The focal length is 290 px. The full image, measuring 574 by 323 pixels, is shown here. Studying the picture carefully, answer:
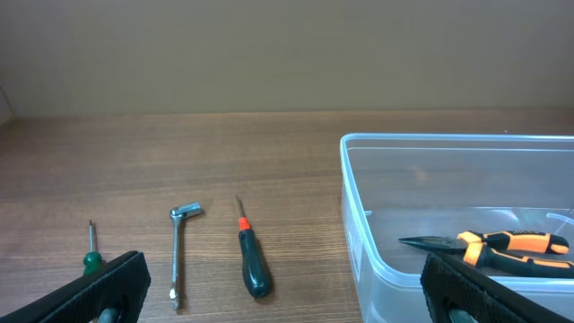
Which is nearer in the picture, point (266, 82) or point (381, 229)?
point (381, 229)

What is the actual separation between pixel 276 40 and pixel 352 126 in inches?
8.48

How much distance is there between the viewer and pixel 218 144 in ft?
1.645

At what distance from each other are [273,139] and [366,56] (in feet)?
0.819

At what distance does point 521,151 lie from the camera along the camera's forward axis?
0.325 meters

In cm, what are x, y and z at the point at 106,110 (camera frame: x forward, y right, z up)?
(61.2, -38.5, 11.0)

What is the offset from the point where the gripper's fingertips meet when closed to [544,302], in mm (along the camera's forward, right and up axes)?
(84, 160, -53)

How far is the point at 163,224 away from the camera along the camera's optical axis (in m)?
0.342

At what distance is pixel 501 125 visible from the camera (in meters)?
0.567

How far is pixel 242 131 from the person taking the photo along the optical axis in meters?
0.544

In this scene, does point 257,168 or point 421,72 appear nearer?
point 257,168

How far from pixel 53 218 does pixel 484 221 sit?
523mm

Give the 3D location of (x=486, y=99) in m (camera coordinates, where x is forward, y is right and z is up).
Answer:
(0.627, 0.431, 0.138)

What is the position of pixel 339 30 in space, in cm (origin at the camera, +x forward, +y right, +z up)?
(54.0, 9.5, 24.7)

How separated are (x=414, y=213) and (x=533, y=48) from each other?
0.485 metres

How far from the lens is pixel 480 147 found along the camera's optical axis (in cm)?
32.3

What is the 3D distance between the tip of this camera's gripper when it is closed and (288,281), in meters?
0.201

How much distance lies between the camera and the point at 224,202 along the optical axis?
37.6 centimetres

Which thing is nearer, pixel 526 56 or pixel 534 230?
pixel 534 230

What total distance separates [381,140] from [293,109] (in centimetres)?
33.5

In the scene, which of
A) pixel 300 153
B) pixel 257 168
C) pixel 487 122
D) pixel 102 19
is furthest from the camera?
pixel 487 122

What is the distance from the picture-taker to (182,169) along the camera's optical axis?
0.441m

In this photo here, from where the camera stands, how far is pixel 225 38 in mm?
540

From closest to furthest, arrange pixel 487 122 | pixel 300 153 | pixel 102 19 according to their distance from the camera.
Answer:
pixel 300 153 → pixel 102 19 → pixel 487 122

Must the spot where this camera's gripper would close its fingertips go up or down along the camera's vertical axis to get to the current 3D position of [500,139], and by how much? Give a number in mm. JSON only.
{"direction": "up", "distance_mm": 59}

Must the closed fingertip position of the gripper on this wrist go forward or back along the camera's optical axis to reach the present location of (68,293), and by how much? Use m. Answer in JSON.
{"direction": "back", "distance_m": 0.030}

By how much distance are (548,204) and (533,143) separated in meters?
0.101
